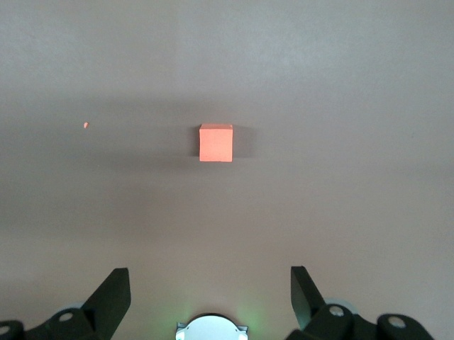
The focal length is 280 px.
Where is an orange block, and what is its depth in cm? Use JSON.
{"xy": [216, 136], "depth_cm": 48.0}
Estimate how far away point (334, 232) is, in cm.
61.5
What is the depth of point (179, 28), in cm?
47.7
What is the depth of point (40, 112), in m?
0.527
